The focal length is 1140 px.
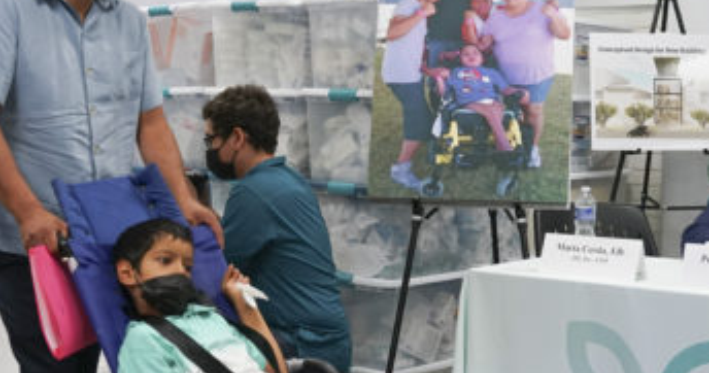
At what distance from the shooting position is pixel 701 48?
470cm

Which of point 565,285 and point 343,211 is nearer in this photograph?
point 565,285

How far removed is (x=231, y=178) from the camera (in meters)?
3.59

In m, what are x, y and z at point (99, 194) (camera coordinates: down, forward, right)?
(0.02, 2.56, -0.56)

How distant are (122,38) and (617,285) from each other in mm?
1378

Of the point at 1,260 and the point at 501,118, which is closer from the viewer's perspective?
the point at 1,260

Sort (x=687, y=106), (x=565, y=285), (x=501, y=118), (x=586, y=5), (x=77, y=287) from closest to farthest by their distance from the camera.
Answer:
(x=77, y=287) < (x=565, y=285) < (x=501, y=118) < (x=687, y=106) < (x=586, y=5)

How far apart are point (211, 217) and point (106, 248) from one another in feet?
1.17

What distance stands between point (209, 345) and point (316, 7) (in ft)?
6.61

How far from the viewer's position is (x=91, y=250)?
2.48m

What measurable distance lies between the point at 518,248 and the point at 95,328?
243cm

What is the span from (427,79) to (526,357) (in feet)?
4.09

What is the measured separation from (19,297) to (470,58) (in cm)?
183

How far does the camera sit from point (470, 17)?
12.9ft

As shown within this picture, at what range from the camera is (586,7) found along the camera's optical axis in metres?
6.09

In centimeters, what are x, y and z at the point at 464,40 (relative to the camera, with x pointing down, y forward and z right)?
(-50, 393, 38)

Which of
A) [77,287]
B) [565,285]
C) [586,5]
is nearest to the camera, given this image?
[77,287]

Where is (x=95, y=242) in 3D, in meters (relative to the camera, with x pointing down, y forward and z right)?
(0.12, 2.50, -0.56)

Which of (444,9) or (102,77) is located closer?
(102,77)

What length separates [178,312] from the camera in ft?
8.09

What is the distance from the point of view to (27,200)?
8.30 ft

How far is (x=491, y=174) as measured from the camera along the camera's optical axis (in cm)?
387

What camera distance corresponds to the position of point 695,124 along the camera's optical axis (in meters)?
4.67
